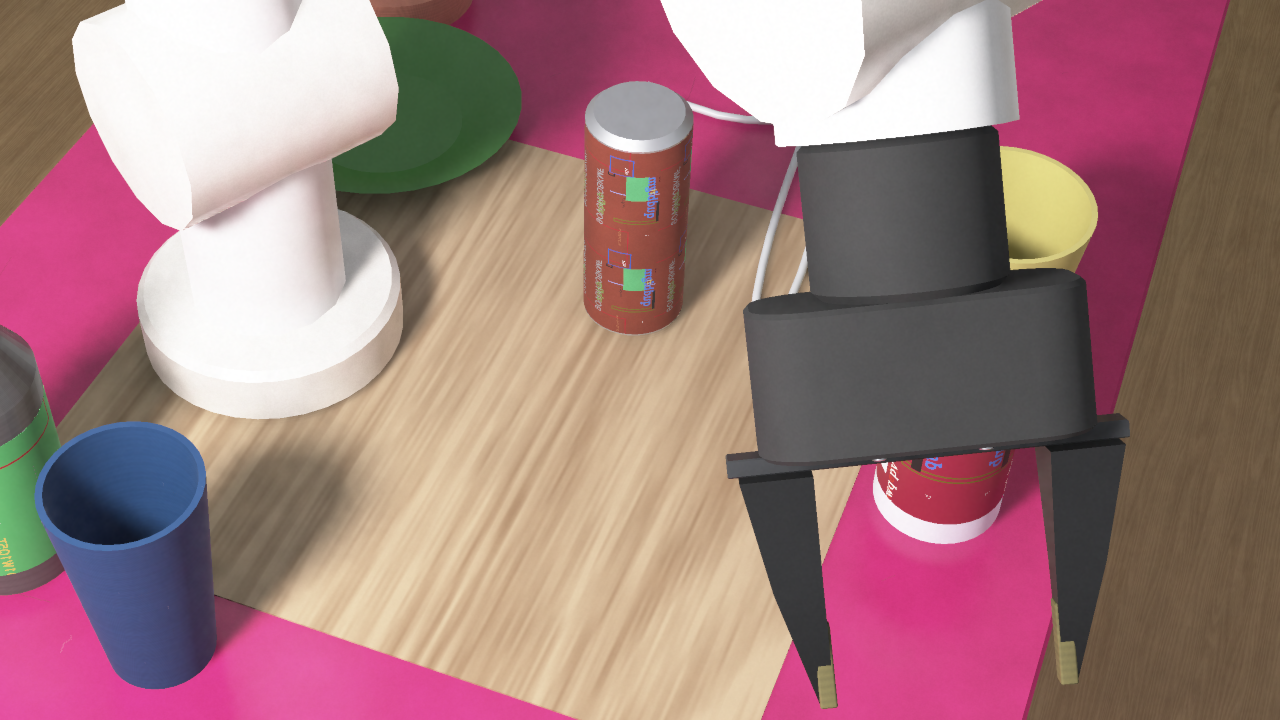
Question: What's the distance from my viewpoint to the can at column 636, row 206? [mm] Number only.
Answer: 951

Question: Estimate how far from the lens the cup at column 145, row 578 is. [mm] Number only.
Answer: 795

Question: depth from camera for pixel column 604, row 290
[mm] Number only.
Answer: 999

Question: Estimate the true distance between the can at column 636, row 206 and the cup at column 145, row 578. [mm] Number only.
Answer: 303

